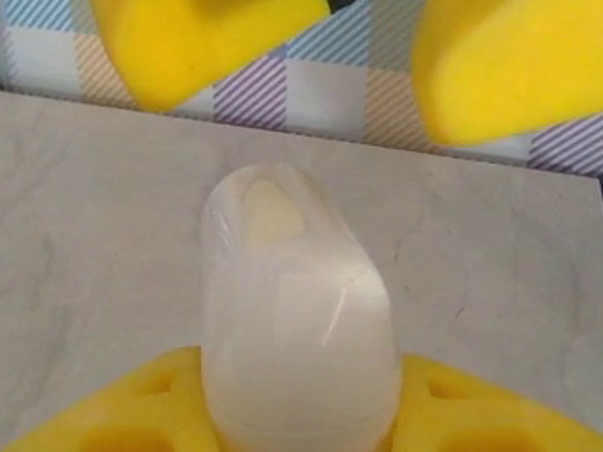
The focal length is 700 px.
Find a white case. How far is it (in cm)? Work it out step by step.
Location: (285, 312)
Edge pixels: (201, 362), (401, 362)
Size in pixels = 401 - 201 = 200 px
Actual size ≈ 2.0 cm
Distance = focal length × actual size / size in pixels = 700 × 2.0 / 200 = 7.0 cm
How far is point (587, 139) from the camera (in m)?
0.696
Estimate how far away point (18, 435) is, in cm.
40.9
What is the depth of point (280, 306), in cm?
6.6
